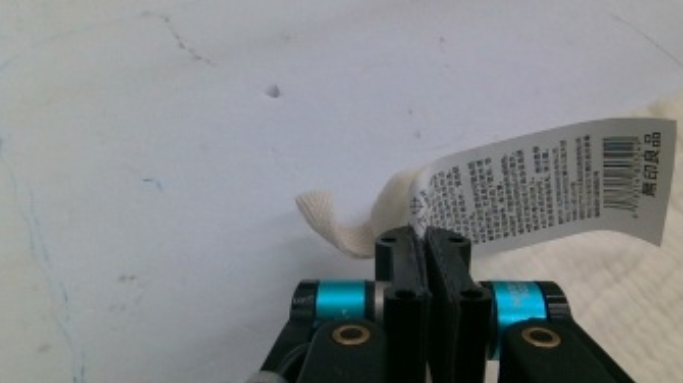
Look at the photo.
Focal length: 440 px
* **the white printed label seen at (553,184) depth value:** 5.1 in
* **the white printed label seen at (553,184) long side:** 3.0 in
